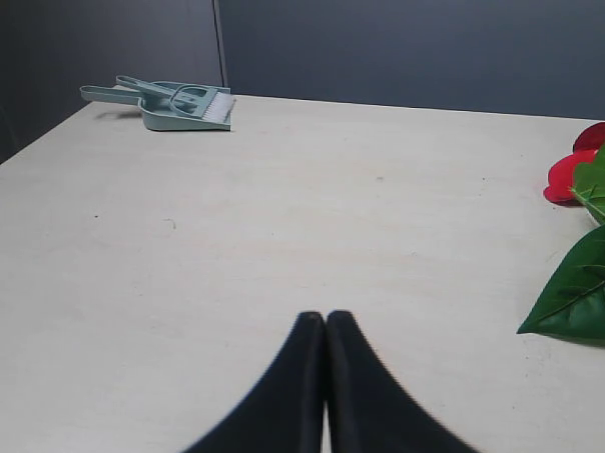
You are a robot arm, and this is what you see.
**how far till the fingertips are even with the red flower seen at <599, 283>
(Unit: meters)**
0.197m

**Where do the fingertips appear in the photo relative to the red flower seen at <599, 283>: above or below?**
below

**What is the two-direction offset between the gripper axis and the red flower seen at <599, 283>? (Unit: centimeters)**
right by 18.7cm, down by 8.7cm

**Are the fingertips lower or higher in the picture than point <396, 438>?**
higher

